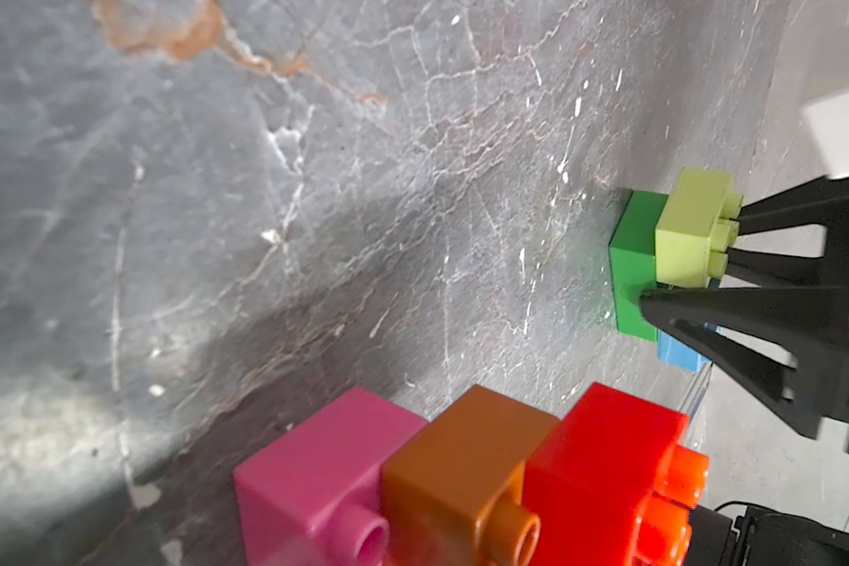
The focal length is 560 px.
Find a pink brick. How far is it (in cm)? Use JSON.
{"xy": [316, 534], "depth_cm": 8.7}
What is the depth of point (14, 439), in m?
0.065
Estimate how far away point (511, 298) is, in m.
0.170
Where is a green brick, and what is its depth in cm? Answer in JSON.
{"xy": [633, 250], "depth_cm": 23.1}
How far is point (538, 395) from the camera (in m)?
0.210
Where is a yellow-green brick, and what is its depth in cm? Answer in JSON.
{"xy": [694, 239], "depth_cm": 21.1}
